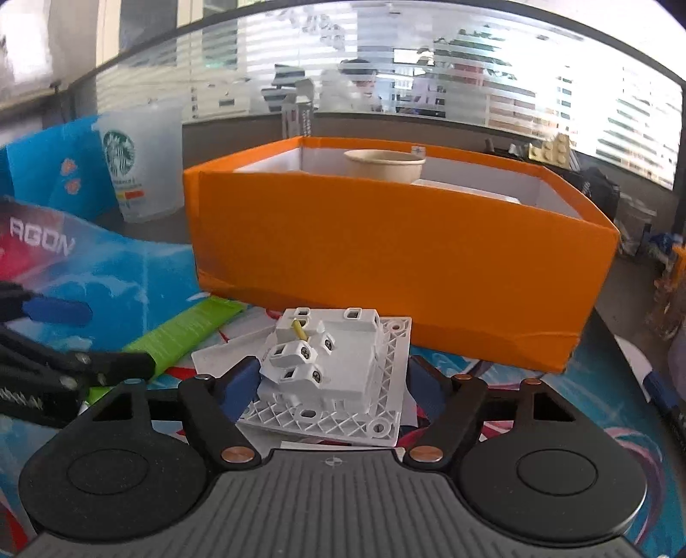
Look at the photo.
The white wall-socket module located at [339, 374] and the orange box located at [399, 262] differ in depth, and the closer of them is the white wall-socket module.
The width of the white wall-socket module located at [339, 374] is 6.0 centimetres.
